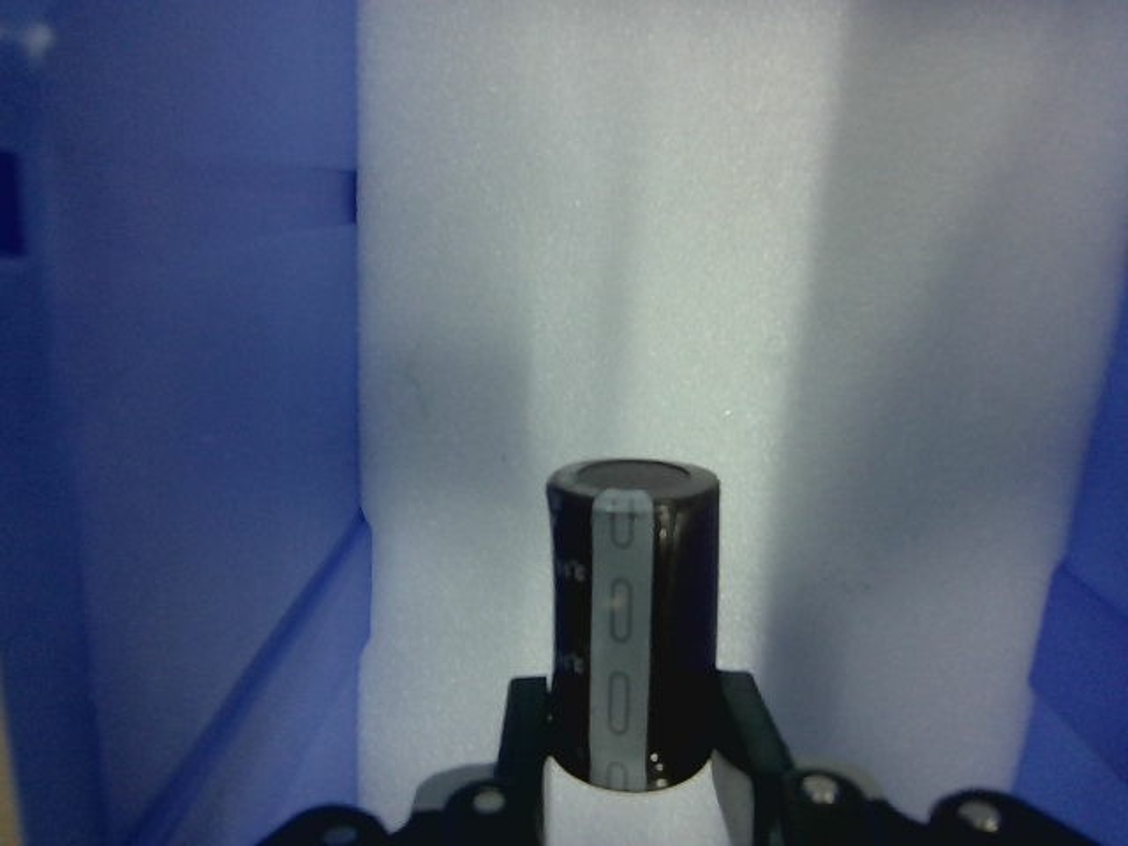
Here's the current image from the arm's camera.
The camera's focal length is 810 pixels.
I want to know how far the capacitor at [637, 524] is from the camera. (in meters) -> approximately 0.131 m
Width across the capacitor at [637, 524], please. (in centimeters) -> approximately 2.8 cm
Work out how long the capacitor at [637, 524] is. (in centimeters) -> approximately 5.5 cm
